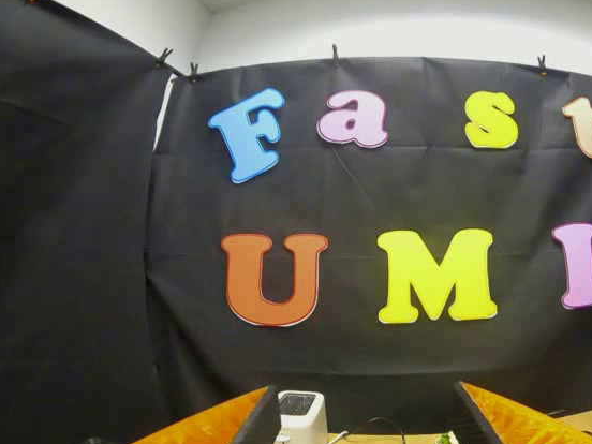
Q: Assess if the white toaster seen at (298, 429) is at a larger distance from the camera than the spot at (576, 30). Answer yes or no.
A: No
Q: Which is at a greater distance from the camera, the spot at (221, 116) or the spot at (426, 380)?
A: The spot at (221, 116)
Q: What's the z-distance of the spot at (350, 293) from the camera (mm)?
A: 912 millimetres
Q: Depth of the spot at (449, 212) from the viewer (mm)?
A: 910 millimetres
Q: What depth would a depth sensor at the camera report for the spot at (502, 434) (mm)?
A: 80 millimetres
Q: Distance between the spot at (221, 116) and the white toaster seen at (298, 429) please
[mm]
A: 1078 millimetres
Q: The spot at (387, 216) and the spot at (350, 293): distance (mm)?
A: 271 millimetres
Q: I want to know how far the spot at (449, 212) is from the spot at (426, 380). [mm]
A: 548 millimetres
